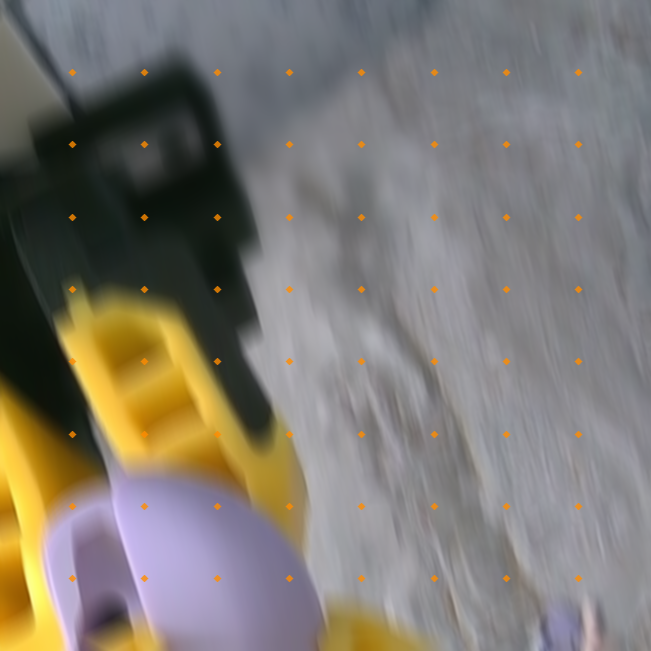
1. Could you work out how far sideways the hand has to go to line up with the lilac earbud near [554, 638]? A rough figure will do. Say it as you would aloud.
right one hundred forty-six millimetres
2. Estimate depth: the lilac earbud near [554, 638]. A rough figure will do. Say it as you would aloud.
three hundred eleven millimetres
